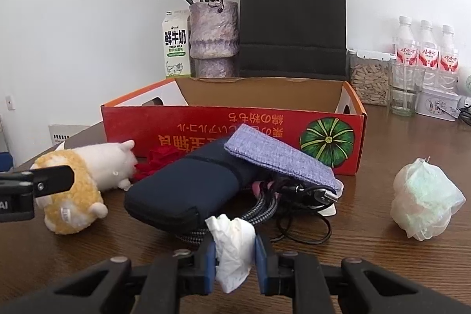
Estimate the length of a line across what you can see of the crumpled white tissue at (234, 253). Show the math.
Actual size ≈ 3.3 cm
Opposite edges: (229, 218), (240, 285)
Size in pixels = √((240 − 229)² + (285 − 218)²) = 68 px
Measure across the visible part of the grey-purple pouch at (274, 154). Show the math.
Actual size ≈ 10.5 cm
Opposite edges: (230, 136), (341, 182)
Size in pixels = √((341 − 230)² + (182 − 136)²) = 120 px
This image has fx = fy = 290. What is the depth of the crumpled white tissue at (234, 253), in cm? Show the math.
Distance from the camera = focal length × actual size / size in pixels = 290 × 3.3 / 68 = 14.1 cm
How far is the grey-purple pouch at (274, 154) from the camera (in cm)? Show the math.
Distance from the camera = focal length × actual size / size in pixels = 290 × 10.5 / 120 = 25.4 cm
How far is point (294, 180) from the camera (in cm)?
23.2
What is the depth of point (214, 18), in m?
0.65
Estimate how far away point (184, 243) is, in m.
0.23
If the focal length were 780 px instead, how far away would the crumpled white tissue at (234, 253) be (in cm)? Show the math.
Distance from the camera = focal length × actual size / size in pixels = 780 × 3.3 / 68 = 37.9 cm
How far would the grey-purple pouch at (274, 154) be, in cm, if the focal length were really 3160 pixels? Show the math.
Distance from the camera = focal length × actual size / size in pixels = 3160 × 10.5 / 120 = 276.5 cm
